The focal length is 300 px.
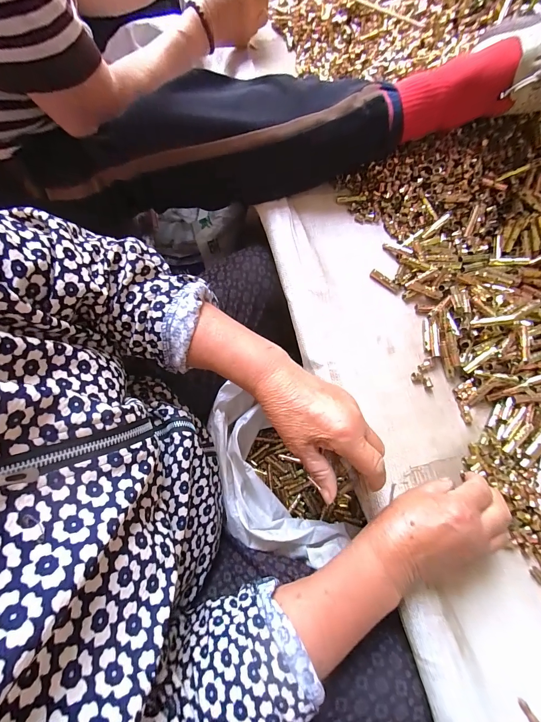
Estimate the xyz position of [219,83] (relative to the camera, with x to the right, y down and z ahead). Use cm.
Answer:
(-6.6, -36.0, 39.3)

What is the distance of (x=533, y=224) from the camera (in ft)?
1.28

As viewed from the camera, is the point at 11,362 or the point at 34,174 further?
the point at 34,174

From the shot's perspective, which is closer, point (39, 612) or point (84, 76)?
point (39, 612)

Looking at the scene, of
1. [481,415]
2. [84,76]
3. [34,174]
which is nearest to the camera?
[481,415]

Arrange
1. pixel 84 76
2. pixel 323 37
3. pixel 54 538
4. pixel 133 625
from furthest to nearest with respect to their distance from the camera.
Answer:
1. pixel 323 37
2. pixel 84 76
3. pixel 133 625
4. pixel 54 538

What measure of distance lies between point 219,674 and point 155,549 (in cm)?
10.6

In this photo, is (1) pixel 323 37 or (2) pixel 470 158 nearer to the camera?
(2) pixel 470 158

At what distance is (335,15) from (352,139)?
414 mm

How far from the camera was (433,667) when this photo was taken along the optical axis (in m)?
0.26

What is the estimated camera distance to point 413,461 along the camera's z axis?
0.32 m

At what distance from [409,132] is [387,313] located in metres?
0.24

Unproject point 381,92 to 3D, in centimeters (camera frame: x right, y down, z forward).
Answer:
(13.4, -32.2, 36.3)

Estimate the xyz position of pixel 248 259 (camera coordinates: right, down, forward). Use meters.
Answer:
(-0.030, -0.139, 0.416)

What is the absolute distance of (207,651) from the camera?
244 mm

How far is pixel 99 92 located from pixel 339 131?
0.33m

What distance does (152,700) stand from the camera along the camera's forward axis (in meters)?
0.21

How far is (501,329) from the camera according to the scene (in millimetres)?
340

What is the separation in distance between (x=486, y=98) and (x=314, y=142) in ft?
0.65

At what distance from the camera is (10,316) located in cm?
20.4

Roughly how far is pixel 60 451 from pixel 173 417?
0.12m

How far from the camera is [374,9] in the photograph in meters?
0.57

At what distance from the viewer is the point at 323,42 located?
0.55 meters
